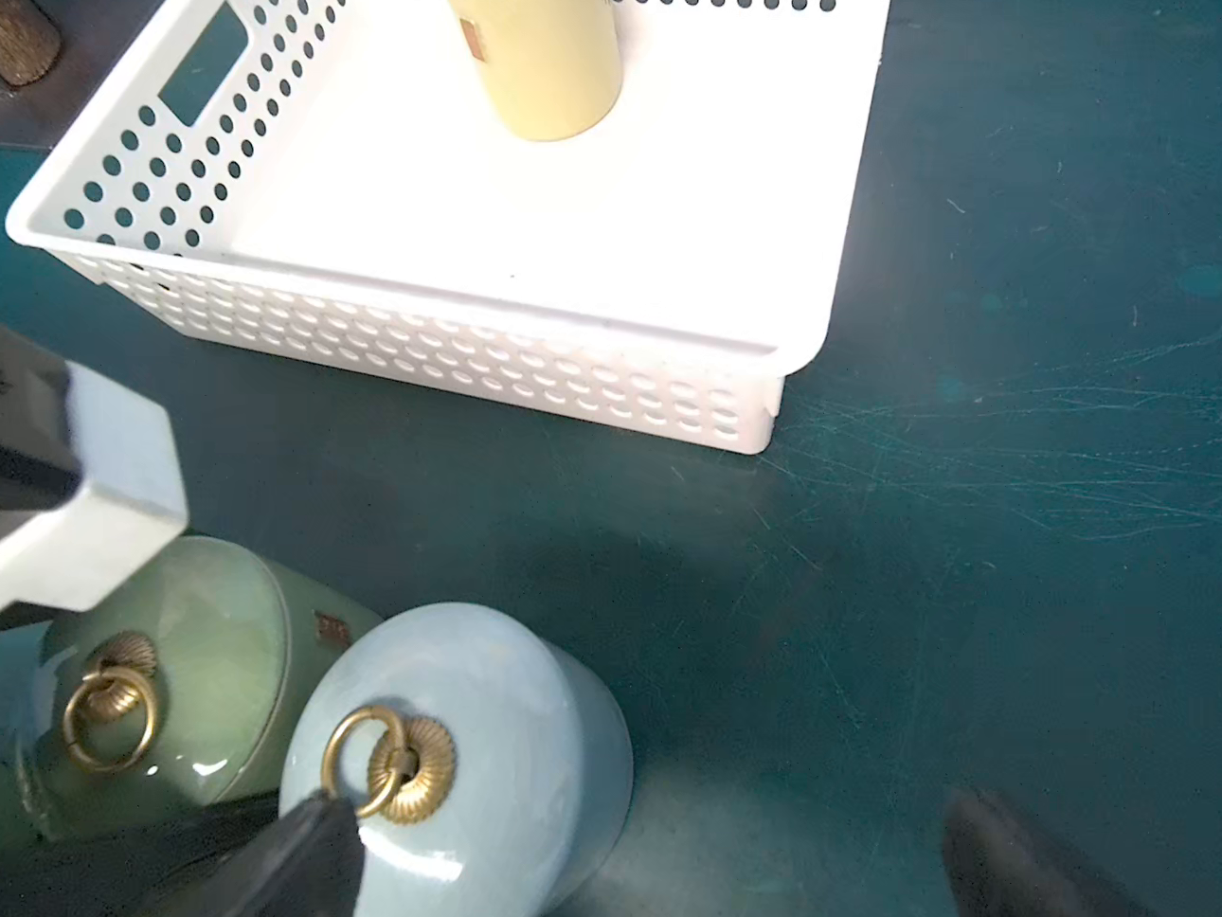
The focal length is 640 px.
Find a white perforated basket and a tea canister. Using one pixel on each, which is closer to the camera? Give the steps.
White perforated basket: at (599, 277), depth ≈ 32.3 cm
Tea canister: at (460, 727), depth ≈ 16.1 cm
Depths: 16.1 < 32.3
Closer: tea canister
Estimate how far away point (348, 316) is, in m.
0.261
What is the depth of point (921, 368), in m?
0.282
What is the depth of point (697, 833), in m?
0.229
